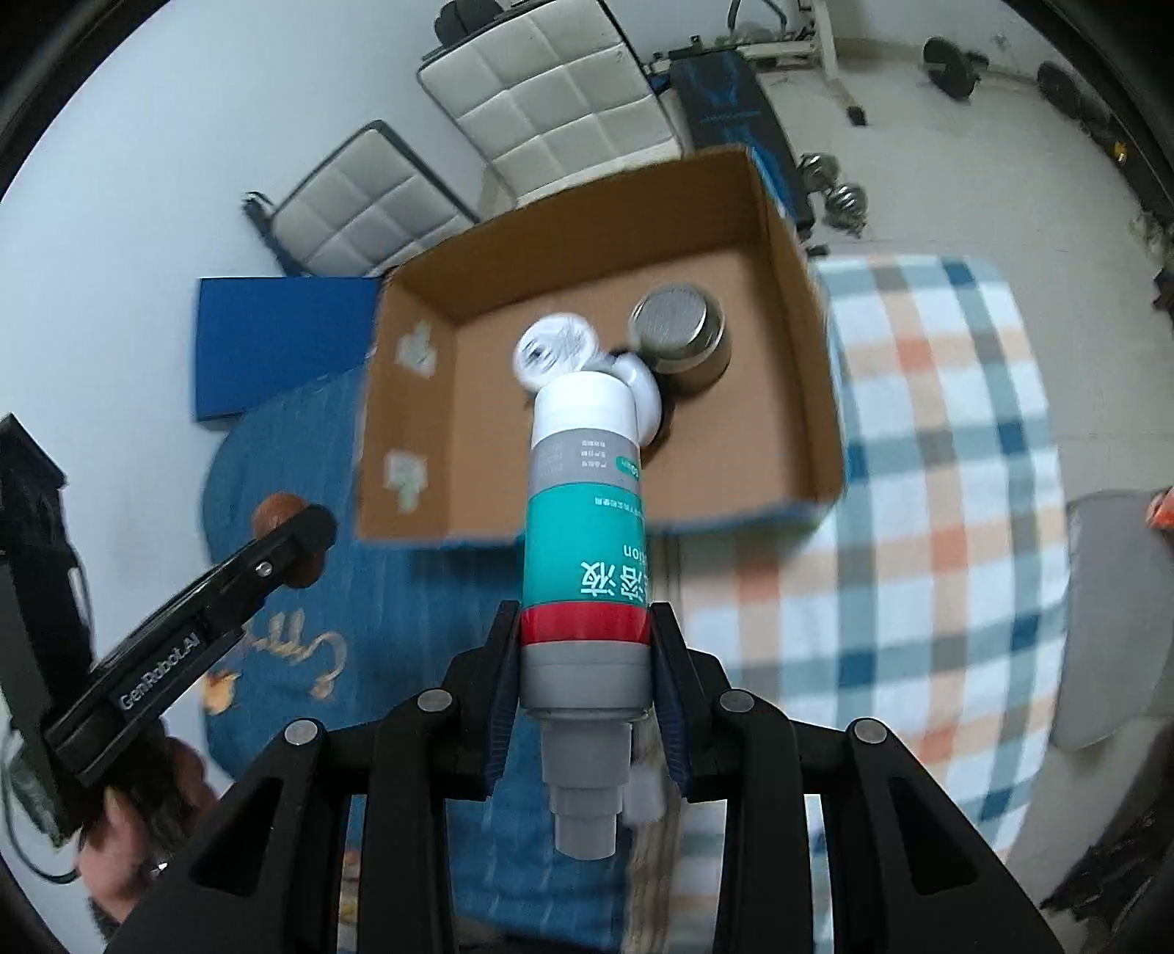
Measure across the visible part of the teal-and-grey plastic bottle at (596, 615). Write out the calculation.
Real size ~ 3.0 cm
Endpoints: (522, 615), (648, 615)
Apparent size = 648 - 522 = 126 px
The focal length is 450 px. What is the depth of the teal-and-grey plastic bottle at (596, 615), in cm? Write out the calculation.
Depth = focal length * real size / apparent size = 450 * 3.0 / 126 = 10.7 cm
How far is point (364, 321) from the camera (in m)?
0.834
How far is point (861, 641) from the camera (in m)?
0.256
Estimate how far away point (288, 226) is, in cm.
69.5
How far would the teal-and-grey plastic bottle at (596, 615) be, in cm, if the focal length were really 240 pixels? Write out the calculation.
Depth = focal length * real size / apparent size = 240 * 3.0 / 126 = 5.7 cm
